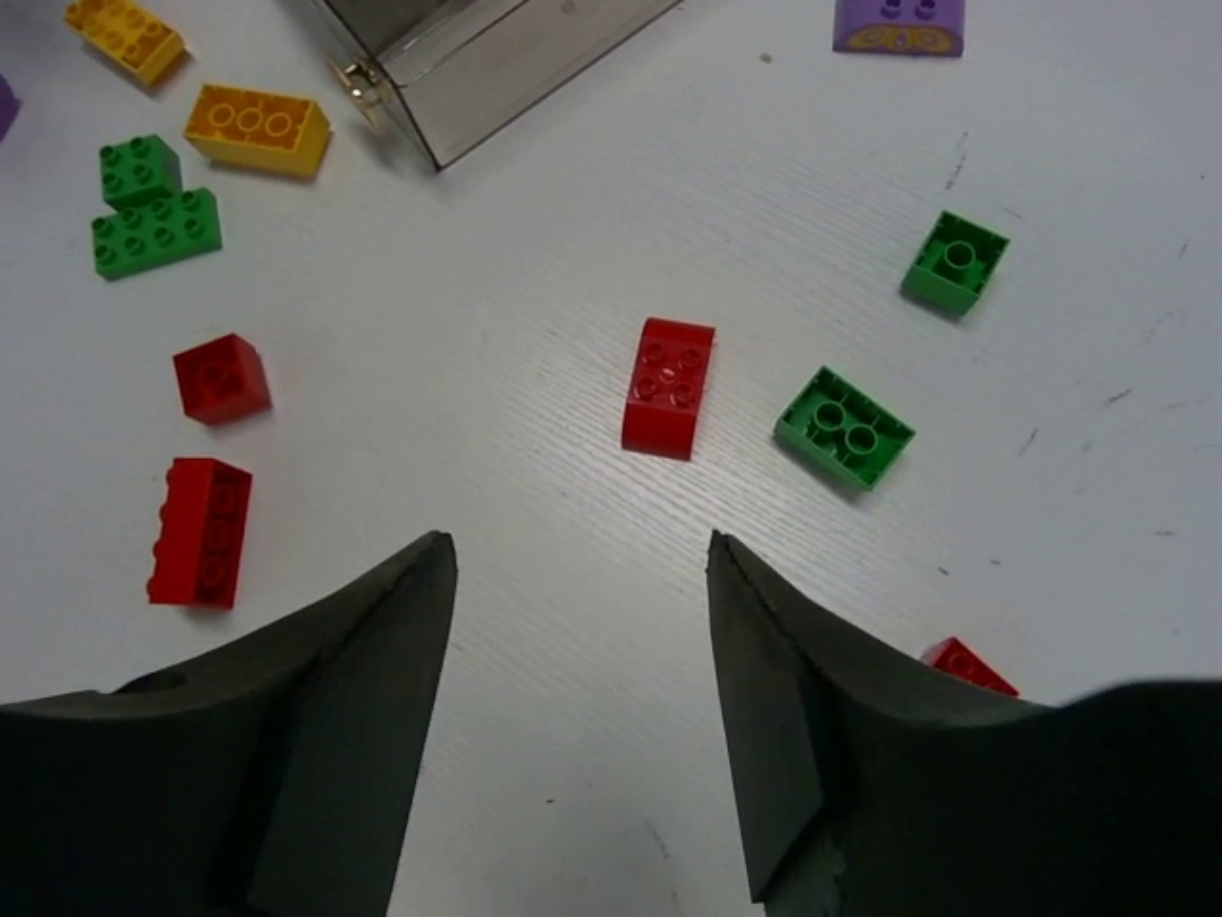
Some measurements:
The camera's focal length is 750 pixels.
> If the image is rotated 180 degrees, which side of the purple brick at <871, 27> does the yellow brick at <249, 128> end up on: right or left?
right
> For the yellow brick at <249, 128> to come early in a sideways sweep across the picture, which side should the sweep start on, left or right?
left
